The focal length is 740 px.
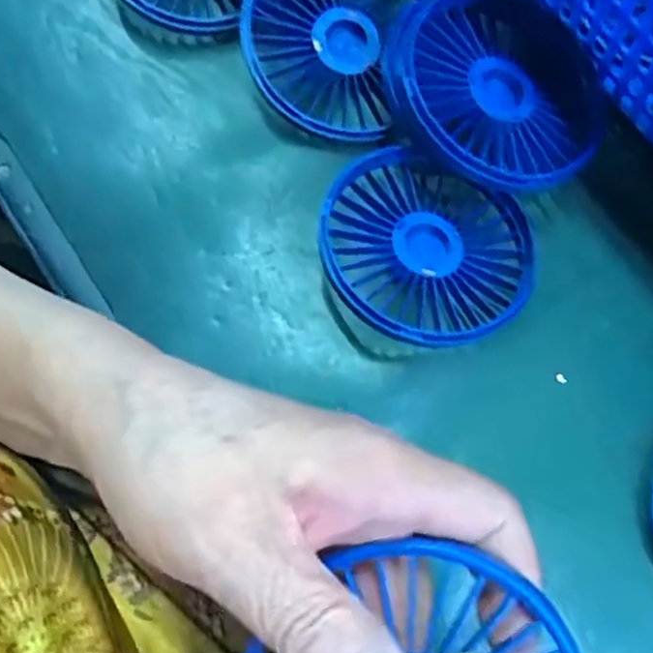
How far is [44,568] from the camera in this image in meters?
0.223

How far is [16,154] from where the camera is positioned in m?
0.334

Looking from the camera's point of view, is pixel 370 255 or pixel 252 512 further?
pixel 370 255

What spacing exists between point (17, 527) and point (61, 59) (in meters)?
0.223

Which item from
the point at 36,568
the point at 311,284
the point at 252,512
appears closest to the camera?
the point at 252,512

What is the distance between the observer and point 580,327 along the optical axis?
1.012 feet

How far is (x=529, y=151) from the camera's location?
0.302 meters

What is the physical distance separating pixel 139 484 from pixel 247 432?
0.027 metres

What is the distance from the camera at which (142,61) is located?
349 mm

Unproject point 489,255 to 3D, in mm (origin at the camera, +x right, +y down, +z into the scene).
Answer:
(68, -29, 308)

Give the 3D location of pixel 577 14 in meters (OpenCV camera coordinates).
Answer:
(0.103, -0.127, 0.305)

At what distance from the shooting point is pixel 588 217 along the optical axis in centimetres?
31.8

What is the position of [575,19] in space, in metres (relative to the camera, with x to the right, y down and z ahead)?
(0.104, -0.128, 0.311)

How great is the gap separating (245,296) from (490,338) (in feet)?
0.343

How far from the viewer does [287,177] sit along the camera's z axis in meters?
0.325

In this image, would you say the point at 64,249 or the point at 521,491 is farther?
the point at 64,249

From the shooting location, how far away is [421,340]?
28.1 cm

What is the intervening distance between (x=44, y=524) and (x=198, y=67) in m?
0.214

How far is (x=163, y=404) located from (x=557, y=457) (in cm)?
17.5

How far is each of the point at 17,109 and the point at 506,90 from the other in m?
0.213

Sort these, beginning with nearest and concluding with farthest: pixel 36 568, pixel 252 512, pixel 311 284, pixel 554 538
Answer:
pixel 252 512
pixel 36 568
pixel 554 538
pixel 311 284

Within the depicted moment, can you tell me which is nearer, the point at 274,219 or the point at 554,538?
the point at 554,538

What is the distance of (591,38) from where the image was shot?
0.308m
